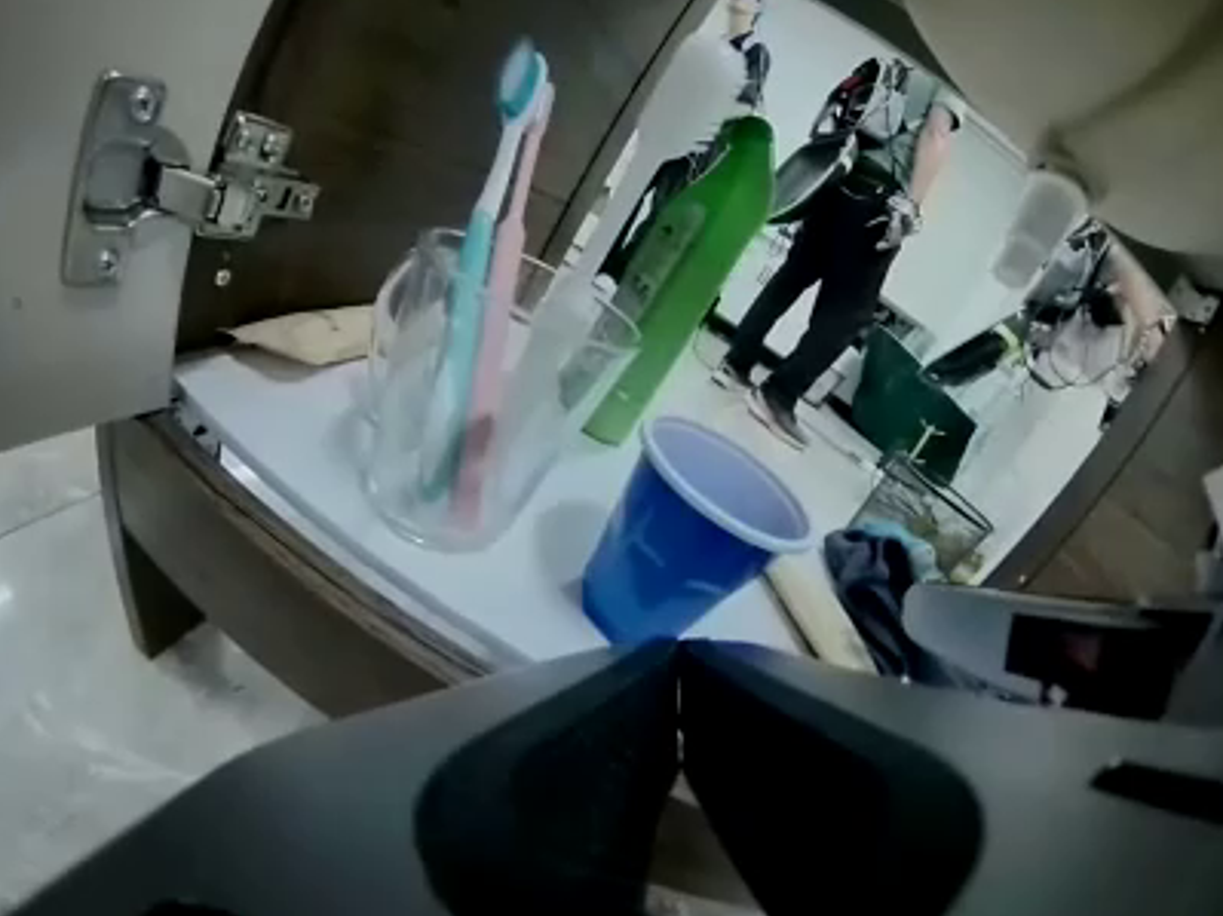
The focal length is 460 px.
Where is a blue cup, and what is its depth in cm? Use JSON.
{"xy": [688, 531], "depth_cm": 13.7}
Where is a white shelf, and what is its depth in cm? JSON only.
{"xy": [304, 445], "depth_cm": 15.5}
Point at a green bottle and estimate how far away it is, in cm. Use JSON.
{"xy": [688, 264], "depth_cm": 26.4}
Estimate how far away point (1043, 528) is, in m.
0.54
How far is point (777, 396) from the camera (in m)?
1.63
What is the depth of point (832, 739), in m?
0.06
